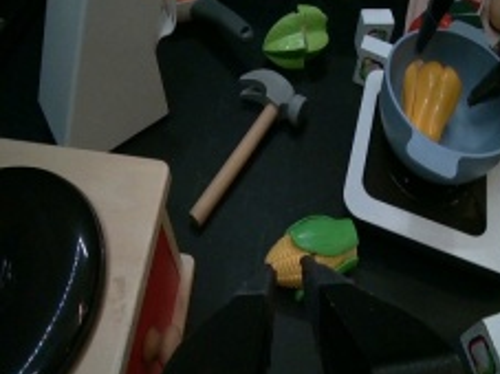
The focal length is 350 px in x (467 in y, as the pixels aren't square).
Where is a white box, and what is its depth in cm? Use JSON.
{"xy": [106, 49], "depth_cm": 27.0}
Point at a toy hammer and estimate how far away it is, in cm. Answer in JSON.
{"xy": [250, 139], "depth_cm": 31.9}
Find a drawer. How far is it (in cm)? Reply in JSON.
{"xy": [144, 361], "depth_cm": 19.9}
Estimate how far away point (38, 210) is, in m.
0.171
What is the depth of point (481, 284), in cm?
29.2
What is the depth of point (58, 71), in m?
0.283
